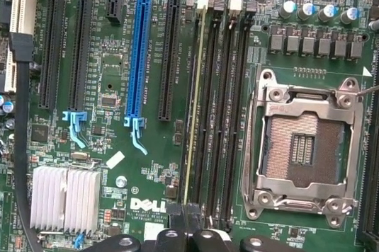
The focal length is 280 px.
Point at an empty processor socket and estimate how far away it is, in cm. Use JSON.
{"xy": [302, 146], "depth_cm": 18.7}
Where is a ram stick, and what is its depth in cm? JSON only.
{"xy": [191, 108], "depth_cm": 19.1}
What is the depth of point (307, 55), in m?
0.187
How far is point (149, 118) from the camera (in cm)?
19.4
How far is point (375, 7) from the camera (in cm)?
18.4
